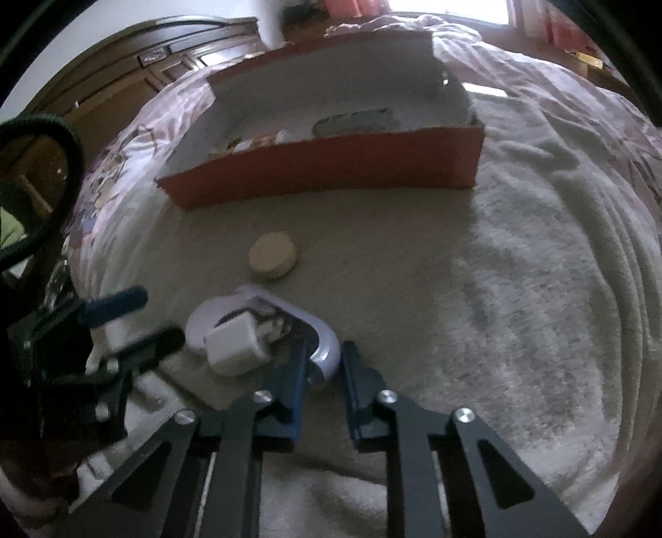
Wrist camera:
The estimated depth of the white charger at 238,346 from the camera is 119mm.
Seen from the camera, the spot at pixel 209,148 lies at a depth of 259mm.
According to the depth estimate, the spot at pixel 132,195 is 271mm from the camera.
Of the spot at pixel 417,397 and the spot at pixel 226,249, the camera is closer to the spot at pixel 417,397.
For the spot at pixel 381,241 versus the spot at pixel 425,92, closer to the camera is the spot at pixel 381,241.
